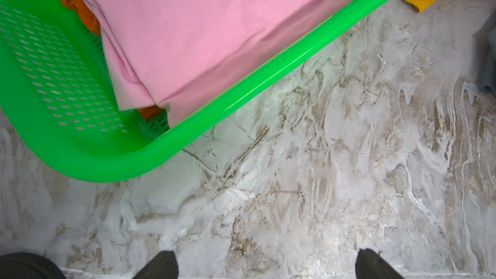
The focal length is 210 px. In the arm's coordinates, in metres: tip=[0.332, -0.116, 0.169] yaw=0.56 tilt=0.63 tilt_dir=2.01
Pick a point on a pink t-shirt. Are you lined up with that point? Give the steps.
Pink t-shirt: at (198, 13)
Where the gripper would land if lowered vertically: (257, 208)
Error right in the image ≈ -0.065 m
Error up in the image ≈ 0.196 m
Image right, in the arm's axes = (cos(yaw), sin(yaw)) = (cos(0.56), sin(0.56)) = (0.847, 0.531)
Image up, in the arm's axes = (-sin(yaw), cos(yaw)) = (-0.531, 0.847)
Move = error right × image right + error up × image up = -0.065 × (0.847, 0.531) + 0.196 × (-0.531, 0.847) = (-0.159, 0.131) m
Target = tip + move = (0.332, -0.116) + (-0.159, 0.131) = (0.173, 0.015) m
Length of the move = √((-0.159)² + 0.131²) = 0.206 m
Lined up (within 0.02 m)? 0.206 ≥ 0.02, so no
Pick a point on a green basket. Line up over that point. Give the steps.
Green basket: at (38, 56)
Where the gripper would land if lowered vertically: (257, 208)
Error right in the image ≈ -0.194 m
Error up in the image ≈ 0.135 m
Image right, in the arm's axes = (cos(yaw), sin(yaw)) = (cos(0.56), sin(0.56)) = (0.847, 0.531)
Image up, in the arm's axes = (-sin(yaw), cos(yaw)) = (-0.531, 0.847)
Move = error right × image right + error up × image up = -0.194 × (0.847, 0.531) + 0.135 × (-0.531, 0.847) = (-0.236, 0.011) m
Target = tip + move = (0.332, -0.116) + (-0.236, 0.011) = (0.096, -0.105) m
Length of the move = √((-0.236)² + 0.011²) = 0.236 m
Lined up to begin with (within 0.02 m)? 0.236 ≥ 0.02, so no
